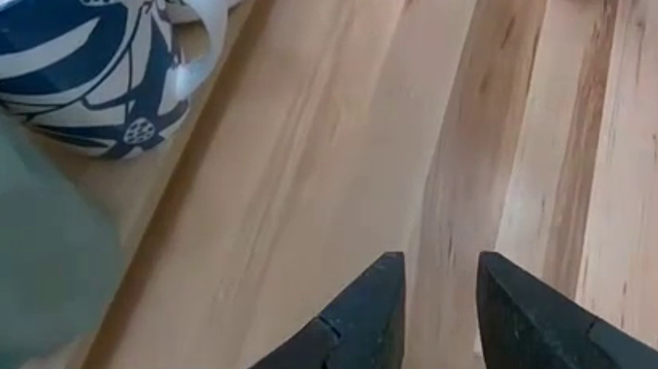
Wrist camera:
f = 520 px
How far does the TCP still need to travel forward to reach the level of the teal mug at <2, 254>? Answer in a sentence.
The fingertips would draw level with the teal mug at <2, 254> after a forward move of 0.035 m.
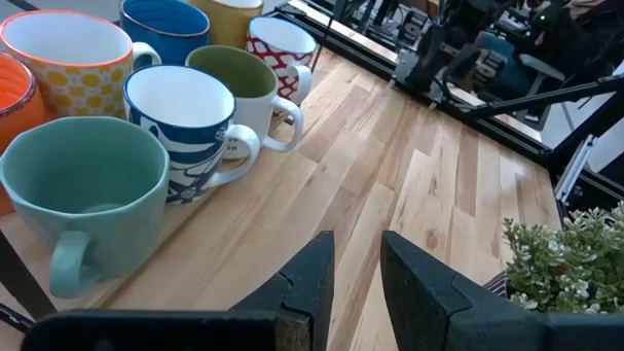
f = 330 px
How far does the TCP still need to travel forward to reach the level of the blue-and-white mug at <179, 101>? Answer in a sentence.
The fingertips would draw level with the blue-and-white mug at <179, 101> after a forward move of 0.174 m.
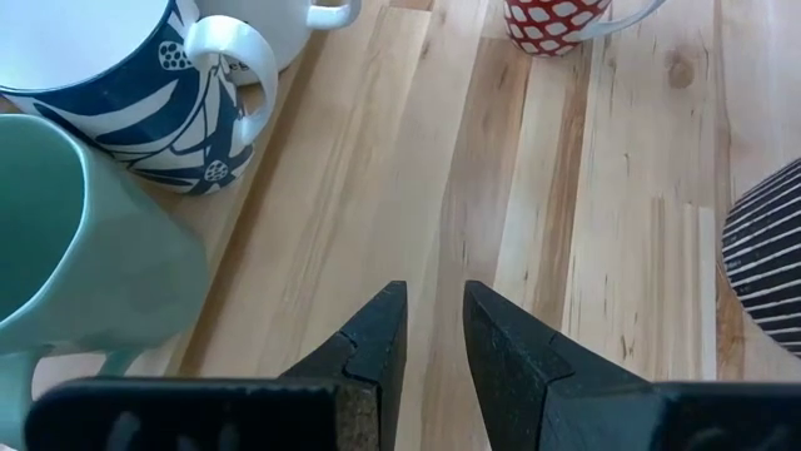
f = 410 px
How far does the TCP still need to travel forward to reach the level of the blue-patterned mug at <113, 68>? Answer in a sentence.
The fingertips would draw level with the blue-patterned mug at <113, 68> after a forward move of 0.059 m.
